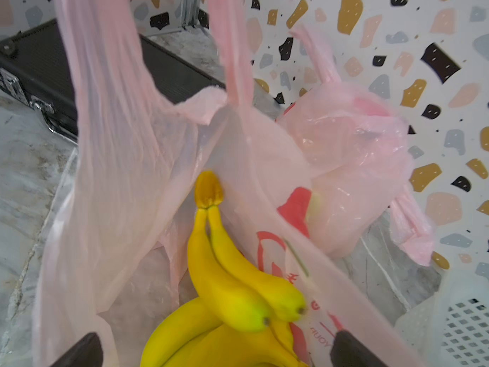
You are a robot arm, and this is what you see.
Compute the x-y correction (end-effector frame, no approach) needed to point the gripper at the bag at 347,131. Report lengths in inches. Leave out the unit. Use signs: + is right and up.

[5.6, 1.6]

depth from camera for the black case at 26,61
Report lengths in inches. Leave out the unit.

12.7

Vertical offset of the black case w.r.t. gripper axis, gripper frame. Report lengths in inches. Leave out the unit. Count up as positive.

4.4

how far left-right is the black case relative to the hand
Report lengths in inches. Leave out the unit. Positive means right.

-10.4

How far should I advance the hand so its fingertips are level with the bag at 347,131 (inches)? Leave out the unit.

8.4

